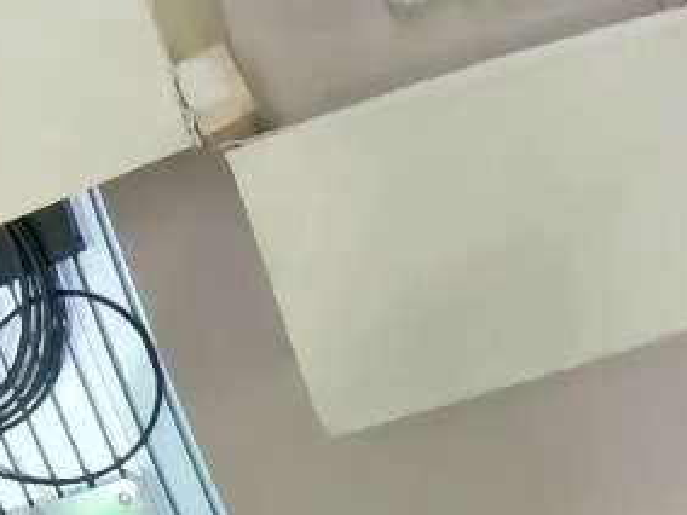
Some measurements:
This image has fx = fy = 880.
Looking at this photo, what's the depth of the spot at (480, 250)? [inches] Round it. Close to 13 inches.
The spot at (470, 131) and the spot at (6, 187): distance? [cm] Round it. Roughly 21 centimeters.
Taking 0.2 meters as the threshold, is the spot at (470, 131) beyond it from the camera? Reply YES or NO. YES.
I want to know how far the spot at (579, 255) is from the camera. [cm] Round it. Somewhere near 33 centimeters.
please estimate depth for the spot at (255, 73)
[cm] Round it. The spot at (255, 73) sits about 45 centimeters away.
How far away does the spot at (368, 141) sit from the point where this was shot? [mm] Approximately 346 millimeters.
